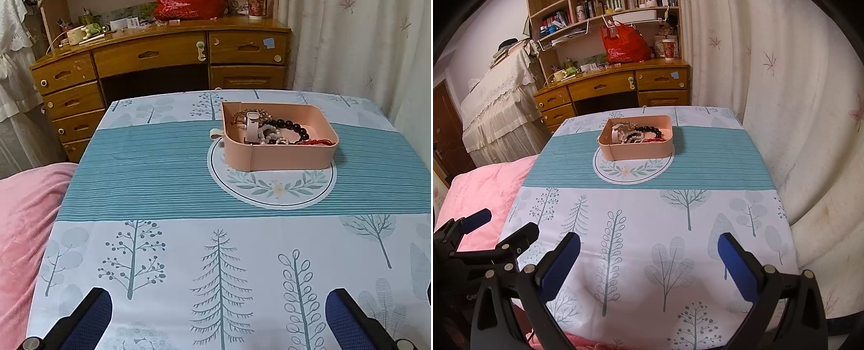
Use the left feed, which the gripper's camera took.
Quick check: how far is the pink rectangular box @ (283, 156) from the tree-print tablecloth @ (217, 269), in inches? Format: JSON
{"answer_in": 7.3}

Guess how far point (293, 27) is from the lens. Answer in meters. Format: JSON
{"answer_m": 0.916}

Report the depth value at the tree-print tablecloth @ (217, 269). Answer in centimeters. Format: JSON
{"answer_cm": 26.3}

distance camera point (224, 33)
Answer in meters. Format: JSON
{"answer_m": 0.936}

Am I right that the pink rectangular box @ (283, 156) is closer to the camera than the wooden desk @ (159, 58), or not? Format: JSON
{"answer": true}

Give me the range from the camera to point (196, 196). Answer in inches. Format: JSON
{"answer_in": 13.5}

